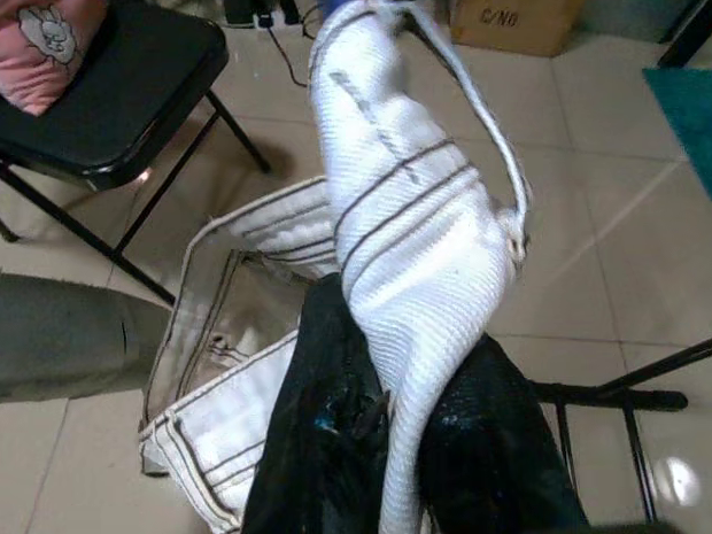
### What's the camera depth reading for the surface at (258, 403)? [centimetres]
13.7

### From the camera, how far is the surface at (479, 277)? [centimetres]
6.6

### Tell me how far into the scene the surface at (29, 279) sits, measured from the camera. [centimetres]
32.2

### How do the surface at (85, 450) and the surface at (370, 199) compare, which is closer to the camera?
surface at (370, 199)

### is the surface at (470, 209) closer than 20 cm to the camera
yes

### Depth estimate for the surface at (386, 366), please. [centimetres]
6.5

